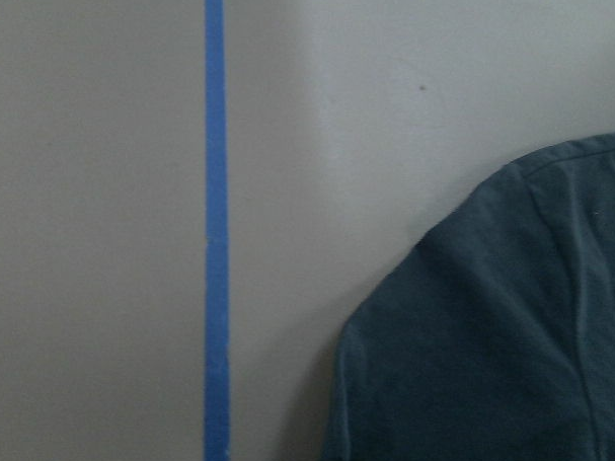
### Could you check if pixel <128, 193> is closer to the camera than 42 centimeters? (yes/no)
yes

